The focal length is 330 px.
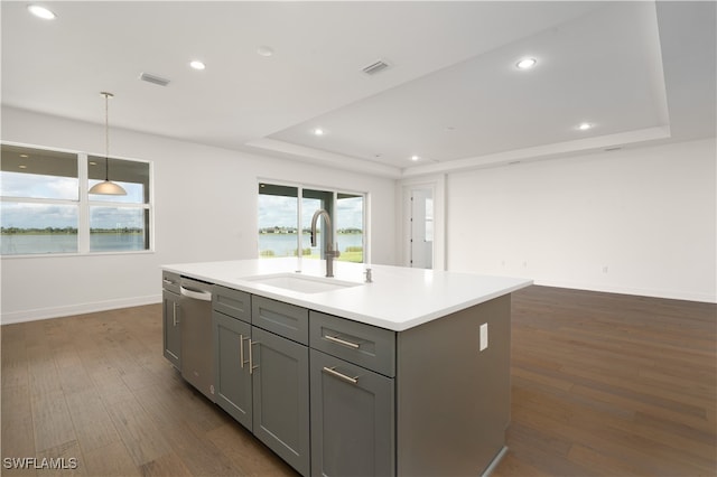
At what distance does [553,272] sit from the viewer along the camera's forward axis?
6.78 metres

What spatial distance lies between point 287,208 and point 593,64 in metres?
5.54

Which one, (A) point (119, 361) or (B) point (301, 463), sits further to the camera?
(A) point (119, 361)

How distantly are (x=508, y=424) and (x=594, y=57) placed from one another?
130 inches

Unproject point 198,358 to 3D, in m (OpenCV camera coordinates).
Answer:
(-1.06, 0.80, 2.18)

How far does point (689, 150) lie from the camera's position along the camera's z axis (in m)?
5.36

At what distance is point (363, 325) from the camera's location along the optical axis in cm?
116

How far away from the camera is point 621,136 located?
17.9ft

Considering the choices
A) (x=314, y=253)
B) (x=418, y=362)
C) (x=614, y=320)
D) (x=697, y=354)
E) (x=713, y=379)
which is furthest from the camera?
(x=314, y=253)

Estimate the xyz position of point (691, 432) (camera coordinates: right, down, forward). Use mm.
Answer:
(1901, 1109, 1874)

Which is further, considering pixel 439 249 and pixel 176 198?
pixel 439 249

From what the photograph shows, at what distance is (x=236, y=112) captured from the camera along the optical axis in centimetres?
412

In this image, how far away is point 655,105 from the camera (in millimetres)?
4250

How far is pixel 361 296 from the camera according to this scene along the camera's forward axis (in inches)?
57.6

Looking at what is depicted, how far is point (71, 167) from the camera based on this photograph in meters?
4.50

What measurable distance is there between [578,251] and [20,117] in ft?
29.6

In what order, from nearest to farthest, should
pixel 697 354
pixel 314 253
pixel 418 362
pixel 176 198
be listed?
pixel 418 362, pixel 697 354, pixel 176 198, pixel 314 253

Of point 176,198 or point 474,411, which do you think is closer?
point 474,411

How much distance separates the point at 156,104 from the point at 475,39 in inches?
139

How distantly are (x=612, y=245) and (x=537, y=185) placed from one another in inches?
70.7

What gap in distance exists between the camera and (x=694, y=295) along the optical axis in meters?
5.34

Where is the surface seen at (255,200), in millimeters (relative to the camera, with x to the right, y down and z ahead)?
(-1987, -727, 6367)

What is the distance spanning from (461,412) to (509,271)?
677cm
